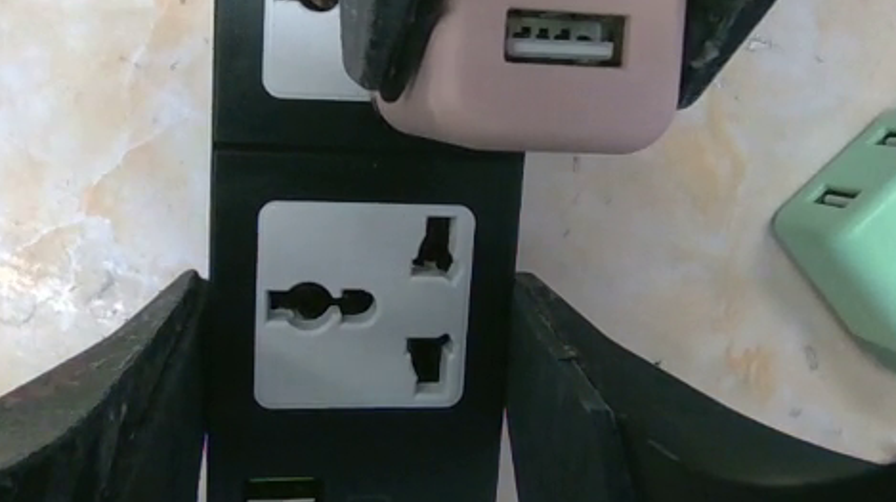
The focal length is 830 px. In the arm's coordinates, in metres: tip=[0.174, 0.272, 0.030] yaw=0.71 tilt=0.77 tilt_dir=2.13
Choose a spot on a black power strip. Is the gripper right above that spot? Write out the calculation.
Black power strip: pixel (352, 487)
Going straight down, the gripper lands at: (368, 291)
Error right in the picture ≈ -0.004 m
Error up in the picture ≈ -0.028 m
Picture right, in the arm's axes = (cos(yaw), sin(yaw)) = (cos(0.71), sin(0.71)) = (0.758, 0.652)
Picture up, in the arm's axes = (-sin(yaw), cos(yaw)) = (-0.652, 0.758)
Move = error right × picture right + error up × picture up = -0.004 × (0.758, 0.652) + (-0.028) × (-0.652, 0.758) = (0.015, -0.024) m
Goal = tip + move = (0.174, 0.272) + (0.015, -0.024) = (0.189, 0.248) m
Distance to move = √(0.015² + (-0.024)²) = 0.028 m
Lined up (within 0.02 m)? 0.028 ≥ 0.02, so no
